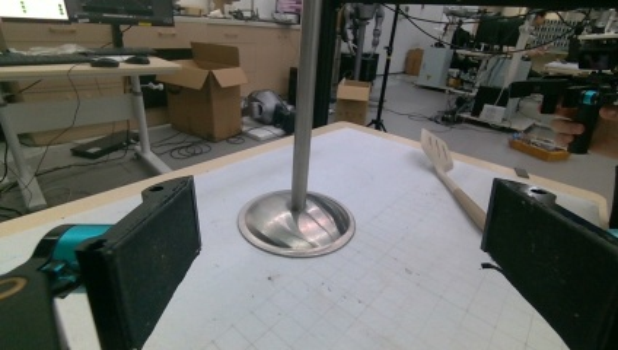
[request] Along the viewing direction, how far away is the spot at column 341, row 251?
[reply] 0.36 m
[request] Guess how far the spot at column 353, row 91 is from the lens.
[reply] 2.70 m
[request] How far does the spot at column 139, row 328 sit from the spot at column 534, row 127?
[reply] 3.94 m
[request] How far is it from the spot at column 502, row 172 over to the spot at column 341, row 251?
[reply] 0.44 m
[request] Farther one, the spot at column 534, row 127 or the spot at column 139, row 328?
[reply] the spot at column 534, row 127
[request] How far off is the spot at column 121, row 16 from whoever took this picture?
[reply] 1.51 m
